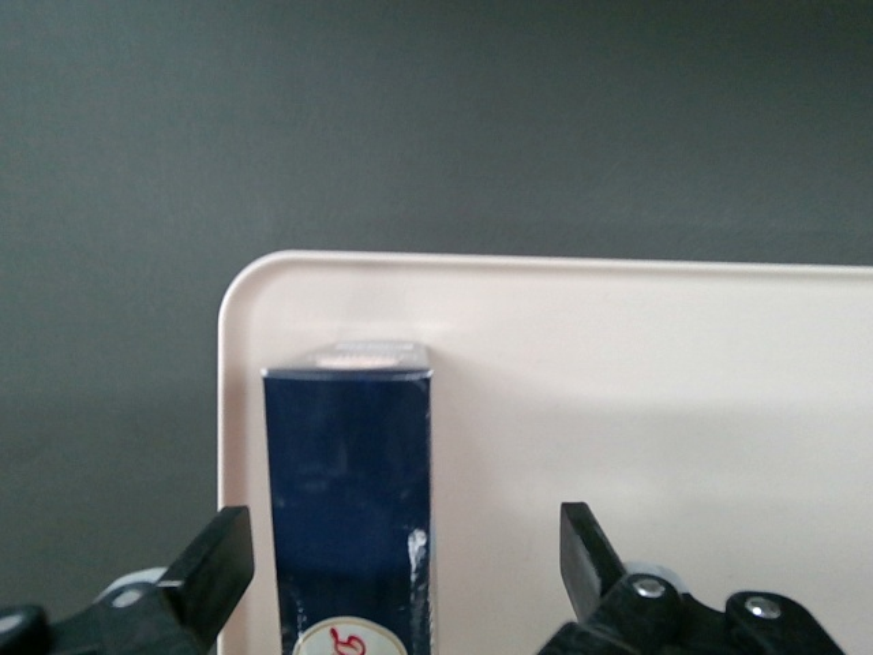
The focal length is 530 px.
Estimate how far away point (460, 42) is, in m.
0.247
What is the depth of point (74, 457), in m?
0.251
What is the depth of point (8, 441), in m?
0.248
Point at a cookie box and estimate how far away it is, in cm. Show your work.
Pixel: (351, 498)
Endpoints: (272, 498), (430, 498)
Span in the image = 430 - 272 = 158 px
Physical span: about 5.1 cm
Depth = focal length * physical span / span in the image = 530 * 5.1 / 158 = 17.1 cm
